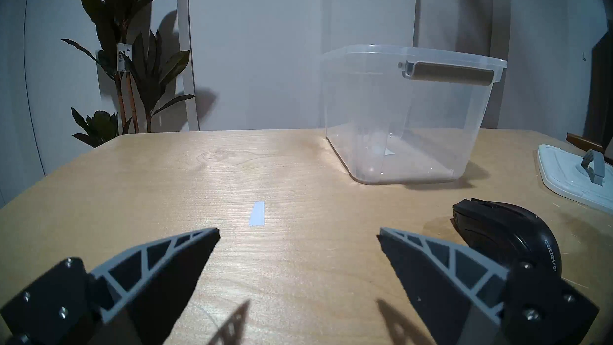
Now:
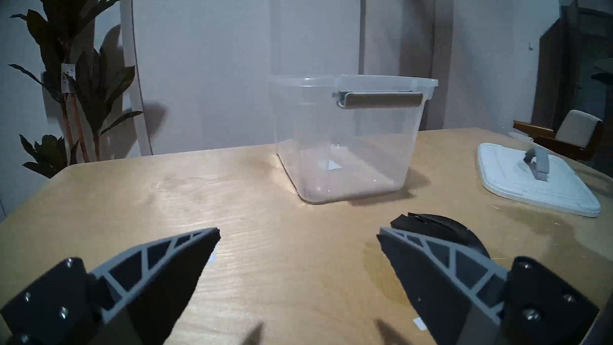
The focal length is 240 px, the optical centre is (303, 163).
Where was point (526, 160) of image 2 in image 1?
[583, 165]
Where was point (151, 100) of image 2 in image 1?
[203, 86]
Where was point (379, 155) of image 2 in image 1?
[441, 137]
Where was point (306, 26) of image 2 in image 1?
[359, 18]
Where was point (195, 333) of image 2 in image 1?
[240, 291]
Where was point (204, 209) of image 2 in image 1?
[253, 178]
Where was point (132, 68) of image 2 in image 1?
[187, 53]
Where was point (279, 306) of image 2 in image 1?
[330, 274]
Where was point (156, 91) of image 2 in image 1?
[208, 78]
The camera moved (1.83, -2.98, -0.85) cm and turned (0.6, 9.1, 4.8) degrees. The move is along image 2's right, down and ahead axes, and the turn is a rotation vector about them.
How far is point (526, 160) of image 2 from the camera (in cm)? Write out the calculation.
In image 1: (583, 165)
Lens distortion: too large to triangulate
Depth by eye ≈ 43.2 cm
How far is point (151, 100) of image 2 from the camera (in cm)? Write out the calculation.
In image 1: (203, 86)
Lens distortion: too large to triangulate
Depth by eye ≈ 132.5 cm
